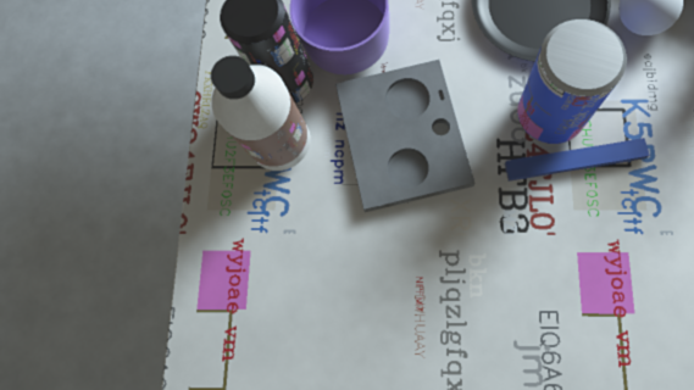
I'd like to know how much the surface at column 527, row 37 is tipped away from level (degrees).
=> 0
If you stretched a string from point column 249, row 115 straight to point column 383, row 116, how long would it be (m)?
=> 0.151
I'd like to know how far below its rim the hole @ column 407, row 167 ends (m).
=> 0.008
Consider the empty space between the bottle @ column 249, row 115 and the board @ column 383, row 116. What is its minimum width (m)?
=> 0.036
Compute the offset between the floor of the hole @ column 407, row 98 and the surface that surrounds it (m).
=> 0.007
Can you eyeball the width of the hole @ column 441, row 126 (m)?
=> 0.018
